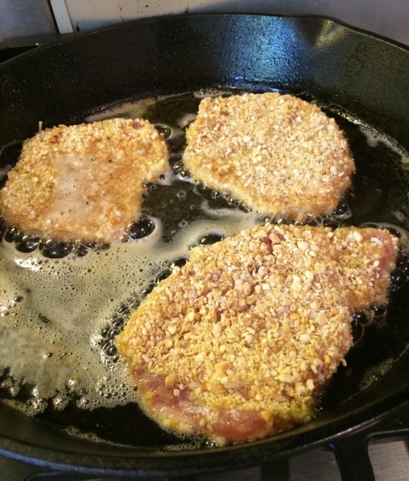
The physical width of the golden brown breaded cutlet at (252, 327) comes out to 9.5 cm.
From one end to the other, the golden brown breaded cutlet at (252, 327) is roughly 14.0 cm.
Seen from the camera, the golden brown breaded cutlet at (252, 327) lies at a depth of 33.9 cm.
